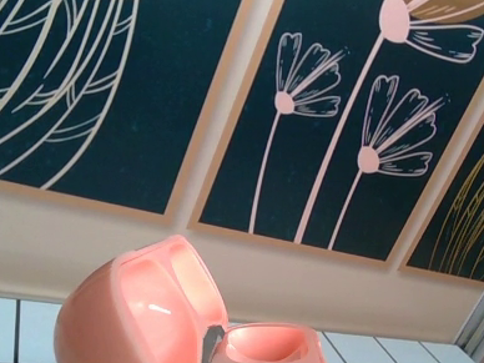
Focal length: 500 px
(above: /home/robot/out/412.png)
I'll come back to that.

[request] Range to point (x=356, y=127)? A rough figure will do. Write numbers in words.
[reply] Sixty-one centimetres
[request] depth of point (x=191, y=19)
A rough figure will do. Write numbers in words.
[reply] Fifty centimetres
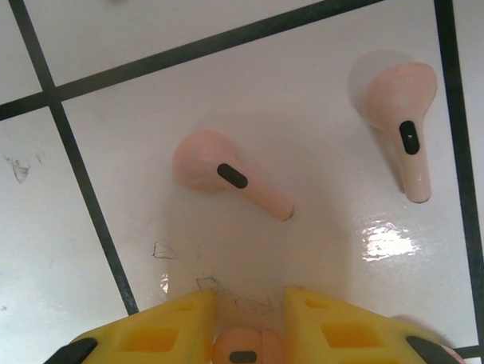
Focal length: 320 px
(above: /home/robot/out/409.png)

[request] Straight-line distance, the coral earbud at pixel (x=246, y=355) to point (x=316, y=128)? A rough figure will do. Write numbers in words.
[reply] Seven centimetres
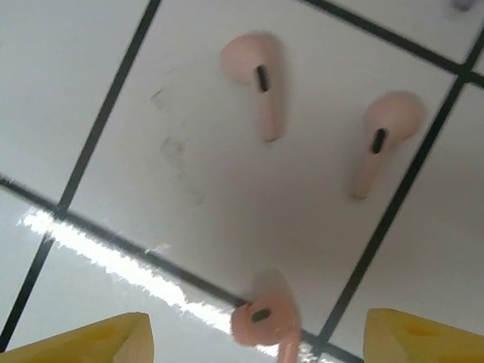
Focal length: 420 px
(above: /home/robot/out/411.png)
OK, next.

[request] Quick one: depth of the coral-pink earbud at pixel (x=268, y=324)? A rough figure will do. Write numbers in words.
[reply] Thirteen centimetres
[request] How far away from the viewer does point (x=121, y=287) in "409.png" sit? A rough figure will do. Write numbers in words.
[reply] Ten centimetres
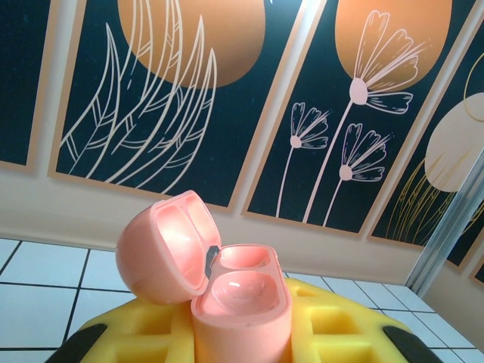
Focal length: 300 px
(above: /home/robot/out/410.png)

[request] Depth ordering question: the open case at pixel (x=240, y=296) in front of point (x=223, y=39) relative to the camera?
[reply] Yes
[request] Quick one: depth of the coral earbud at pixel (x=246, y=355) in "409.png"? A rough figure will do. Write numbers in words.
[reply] Nine centimetres
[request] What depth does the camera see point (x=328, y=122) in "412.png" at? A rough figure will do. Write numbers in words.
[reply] Sixty centimetres
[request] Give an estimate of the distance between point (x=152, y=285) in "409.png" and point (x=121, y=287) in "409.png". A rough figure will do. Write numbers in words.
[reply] One centimetre
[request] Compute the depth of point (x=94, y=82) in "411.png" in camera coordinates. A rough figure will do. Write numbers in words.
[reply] Fourteen centimetres
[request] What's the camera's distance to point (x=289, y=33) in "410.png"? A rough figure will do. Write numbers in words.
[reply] Fifty-one centimetres
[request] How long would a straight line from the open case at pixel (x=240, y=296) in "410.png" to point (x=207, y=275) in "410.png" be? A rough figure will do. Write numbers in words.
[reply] One centimetre
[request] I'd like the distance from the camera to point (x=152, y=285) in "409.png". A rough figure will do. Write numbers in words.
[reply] Nine centimetres
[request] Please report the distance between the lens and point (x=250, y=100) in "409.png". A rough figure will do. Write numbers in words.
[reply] Eight centimetres
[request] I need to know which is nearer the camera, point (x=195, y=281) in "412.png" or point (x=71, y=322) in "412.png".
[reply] Point (x=71, y=322) in "412.png"
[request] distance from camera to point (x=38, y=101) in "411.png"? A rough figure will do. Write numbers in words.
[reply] Fourteen centimetres
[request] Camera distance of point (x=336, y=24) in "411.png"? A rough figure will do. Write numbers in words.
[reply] Thirteen centimetres
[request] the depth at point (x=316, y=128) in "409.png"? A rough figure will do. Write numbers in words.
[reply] Eight centimetres
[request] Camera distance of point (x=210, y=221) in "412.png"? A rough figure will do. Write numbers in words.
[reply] Fifty-nine centimetres
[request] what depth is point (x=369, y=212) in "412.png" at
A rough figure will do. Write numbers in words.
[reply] Sixty-eight centimetres
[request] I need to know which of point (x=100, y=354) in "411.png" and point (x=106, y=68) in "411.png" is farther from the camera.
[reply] Point (x=106, y=68) in "411.png"
